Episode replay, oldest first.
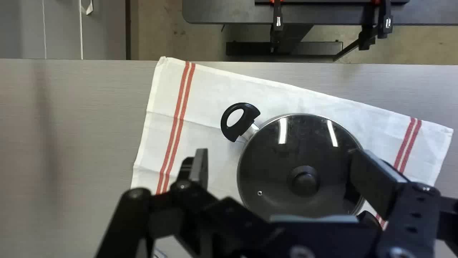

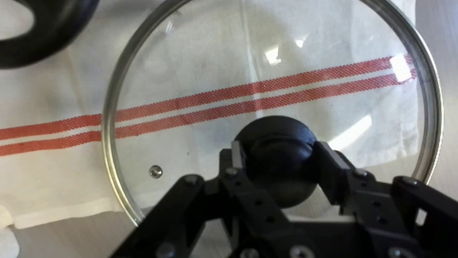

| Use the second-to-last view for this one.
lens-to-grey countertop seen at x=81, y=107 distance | 67.7 centimetres |
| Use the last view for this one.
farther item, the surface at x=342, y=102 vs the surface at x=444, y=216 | the surface at x=342, y=102 |
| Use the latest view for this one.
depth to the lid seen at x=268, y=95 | 22.7 centimetres |
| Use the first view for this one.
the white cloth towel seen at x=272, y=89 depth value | 60.6 centimetres |
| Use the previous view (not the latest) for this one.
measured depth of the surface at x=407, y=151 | 58.3 centimetres |
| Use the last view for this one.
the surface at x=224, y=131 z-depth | 23.5 centimetres |
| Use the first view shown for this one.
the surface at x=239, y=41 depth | 153.8 centimetres |
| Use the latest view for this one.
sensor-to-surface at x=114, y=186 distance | 21.3 centimetres |
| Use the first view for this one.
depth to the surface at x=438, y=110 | 56.7 centimetres |
